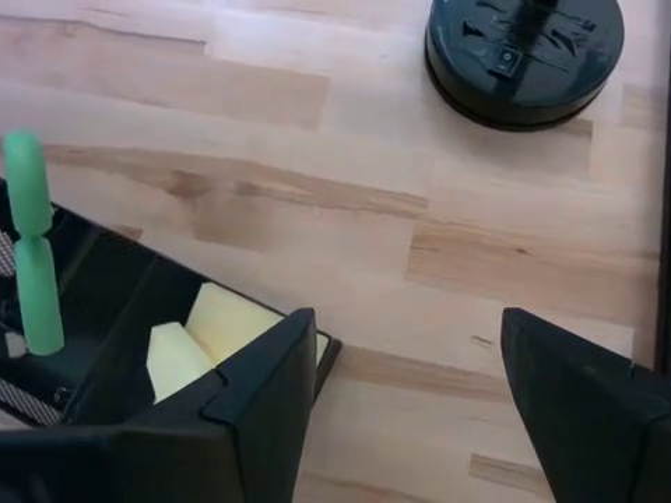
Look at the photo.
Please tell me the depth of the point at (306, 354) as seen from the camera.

0.091 metres.

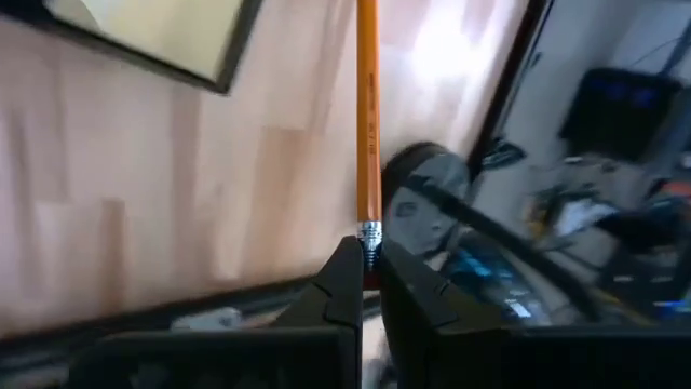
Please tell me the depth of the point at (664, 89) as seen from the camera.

1.997 metres.

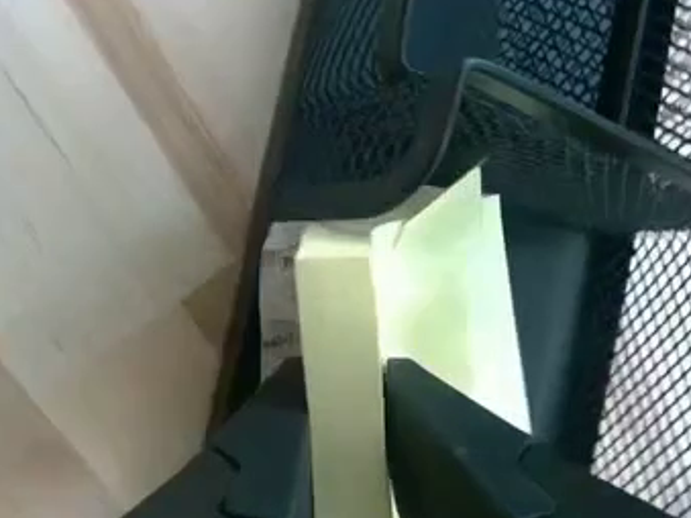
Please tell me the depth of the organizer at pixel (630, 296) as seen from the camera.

0.178 metres.

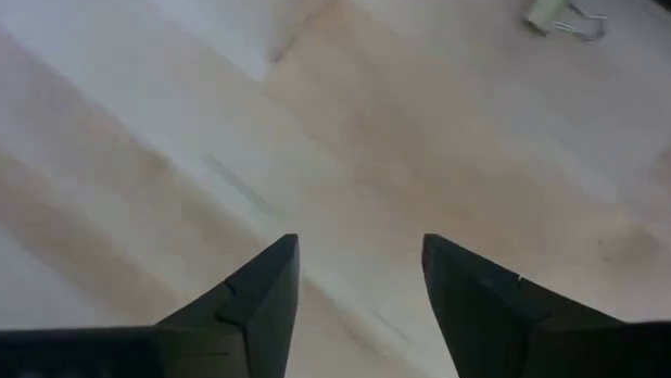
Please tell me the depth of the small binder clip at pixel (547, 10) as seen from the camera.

0.113 metres.

